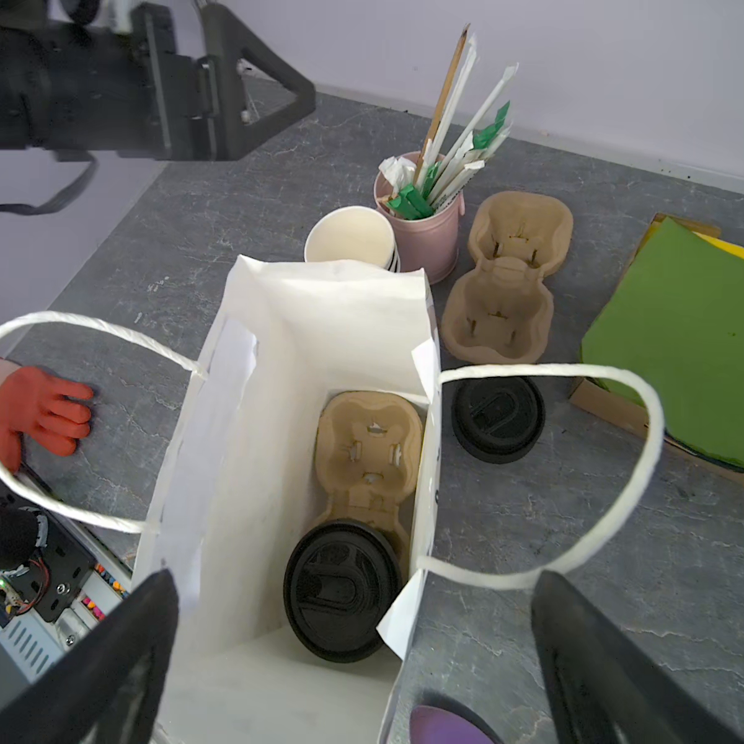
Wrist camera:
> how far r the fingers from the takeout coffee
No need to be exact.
around 23 centimetres
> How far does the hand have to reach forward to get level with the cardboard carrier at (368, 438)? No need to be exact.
around 31 centimetres
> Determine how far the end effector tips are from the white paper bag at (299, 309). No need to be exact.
around 21 centimetres
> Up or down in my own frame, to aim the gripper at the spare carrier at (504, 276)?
down
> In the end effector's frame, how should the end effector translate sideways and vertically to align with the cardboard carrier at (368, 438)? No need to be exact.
right: 2 centimetres, then down: 19 centimetres
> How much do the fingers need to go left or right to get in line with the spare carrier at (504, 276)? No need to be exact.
right: 17 centimetres
